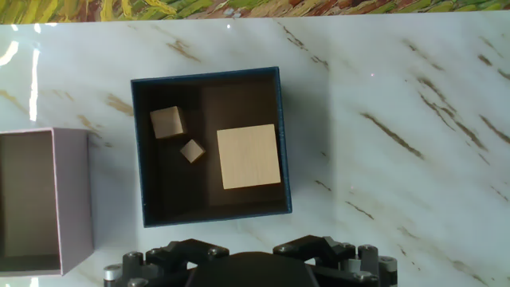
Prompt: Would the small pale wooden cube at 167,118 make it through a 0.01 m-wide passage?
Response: No

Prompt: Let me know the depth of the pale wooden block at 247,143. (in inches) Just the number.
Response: 14.4

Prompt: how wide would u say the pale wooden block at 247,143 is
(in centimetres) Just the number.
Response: 5.9

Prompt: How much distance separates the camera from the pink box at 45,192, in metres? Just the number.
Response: 0.419

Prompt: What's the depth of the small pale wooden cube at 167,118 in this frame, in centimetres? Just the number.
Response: 39.4

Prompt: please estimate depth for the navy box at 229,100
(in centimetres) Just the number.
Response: 42.3

